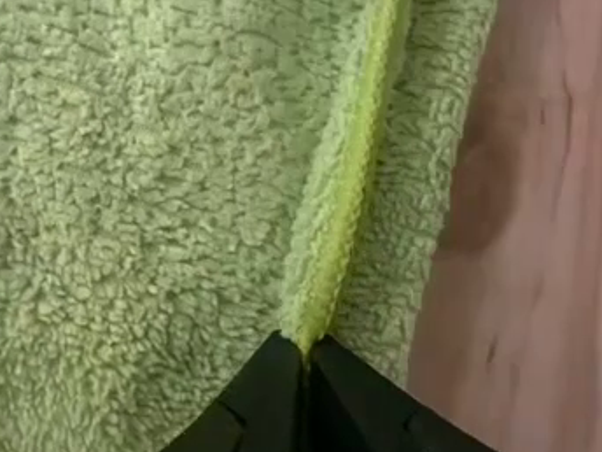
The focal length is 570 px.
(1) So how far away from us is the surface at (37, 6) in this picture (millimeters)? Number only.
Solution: 110
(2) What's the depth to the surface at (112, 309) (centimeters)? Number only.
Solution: 10.4
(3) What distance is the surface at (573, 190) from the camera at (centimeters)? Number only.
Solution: 12.4
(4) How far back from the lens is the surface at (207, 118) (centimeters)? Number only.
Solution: 10.9
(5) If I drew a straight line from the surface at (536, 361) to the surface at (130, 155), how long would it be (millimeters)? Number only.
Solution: 92
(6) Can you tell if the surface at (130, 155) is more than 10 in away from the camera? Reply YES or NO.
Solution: NO.
